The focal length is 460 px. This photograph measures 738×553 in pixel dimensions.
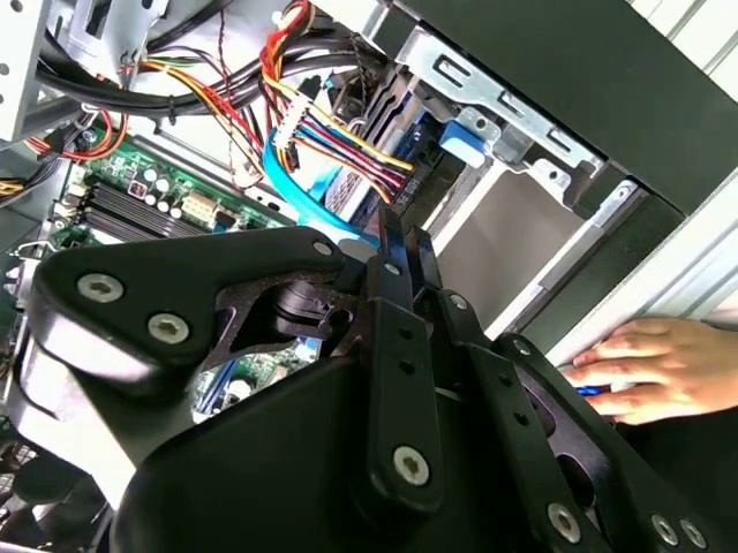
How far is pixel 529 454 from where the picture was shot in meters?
0.077

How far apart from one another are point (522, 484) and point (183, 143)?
0.308 metres

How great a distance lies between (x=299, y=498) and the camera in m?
0.061

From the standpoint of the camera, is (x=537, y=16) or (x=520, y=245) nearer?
(x=537, y=16)

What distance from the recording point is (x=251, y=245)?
0.324 feet

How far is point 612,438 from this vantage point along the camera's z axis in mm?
98

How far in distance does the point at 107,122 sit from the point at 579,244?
0.907ft

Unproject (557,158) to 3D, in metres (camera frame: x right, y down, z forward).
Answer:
(0.071, -0.043, 0.169)

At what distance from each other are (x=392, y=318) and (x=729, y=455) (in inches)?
24.90

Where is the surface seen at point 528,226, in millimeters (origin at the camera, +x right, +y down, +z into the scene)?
(86, -25, 242)

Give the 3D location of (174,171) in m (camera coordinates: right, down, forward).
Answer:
(-0.132, -0.071, 0.311)

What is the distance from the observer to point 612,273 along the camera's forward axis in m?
0.179

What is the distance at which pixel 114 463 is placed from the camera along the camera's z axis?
0.064 m

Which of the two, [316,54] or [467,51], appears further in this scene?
[316,54]

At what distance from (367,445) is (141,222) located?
0.310 metres

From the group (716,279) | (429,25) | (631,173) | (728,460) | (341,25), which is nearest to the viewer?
(429,25)

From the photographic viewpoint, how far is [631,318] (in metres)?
0.417

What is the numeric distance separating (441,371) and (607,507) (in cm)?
4.2

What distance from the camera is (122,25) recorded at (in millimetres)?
227

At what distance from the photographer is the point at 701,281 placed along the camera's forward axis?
0.398 metres

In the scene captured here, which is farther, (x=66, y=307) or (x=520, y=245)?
(x=520, y=245)

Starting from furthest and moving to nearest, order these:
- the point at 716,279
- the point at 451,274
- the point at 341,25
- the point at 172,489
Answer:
1. the point at 716,279
2. the point at 451,274
3. the point at 341,25
4. the point at 172,489

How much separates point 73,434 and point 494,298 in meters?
0.210
